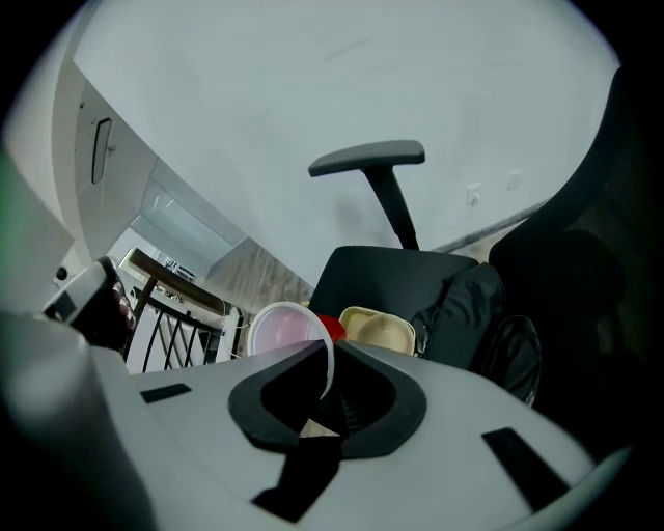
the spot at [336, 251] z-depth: 22.3 in
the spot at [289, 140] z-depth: 16.4 in
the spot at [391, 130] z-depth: 15.6 in
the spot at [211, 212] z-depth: 102.4 in
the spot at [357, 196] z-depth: 23.1 in
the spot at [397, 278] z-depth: 16.3 in
